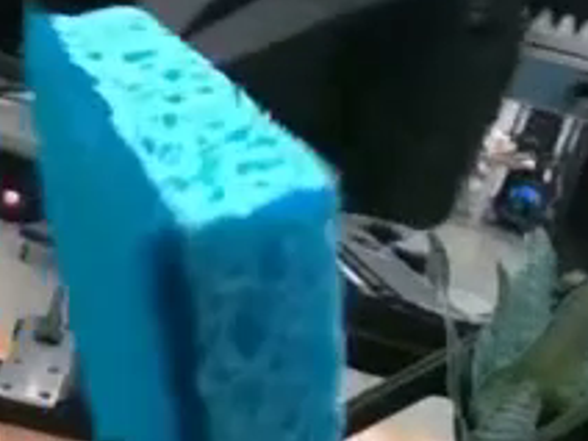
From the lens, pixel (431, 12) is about 7 in away.
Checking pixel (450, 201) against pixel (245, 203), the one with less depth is pixel (245, 203).
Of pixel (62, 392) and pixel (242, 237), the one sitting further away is pixel (62, 392).
